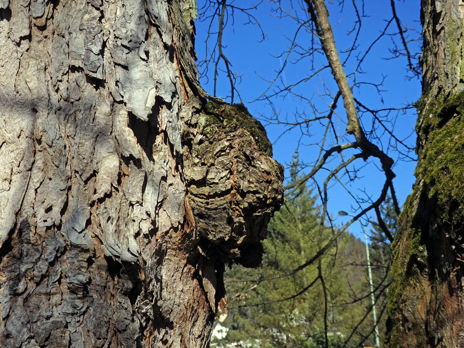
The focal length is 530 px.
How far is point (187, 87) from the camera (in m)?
1.16
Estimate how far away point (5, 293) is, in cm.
86.8
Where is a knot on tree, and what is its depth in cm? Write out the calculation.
Pixel: (231, 182)
Endpoints: (222, 104), (239, 263)
Apparent size = sqrt((239 - 222)**2 + (263 - 104)**2) = 160 px
Real size ~ 35.0 cm
Distance = focal length * real size / apparent size = 530 * 35.0 / 160 = 115.9 cm
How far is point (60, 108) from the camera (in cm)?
96.5
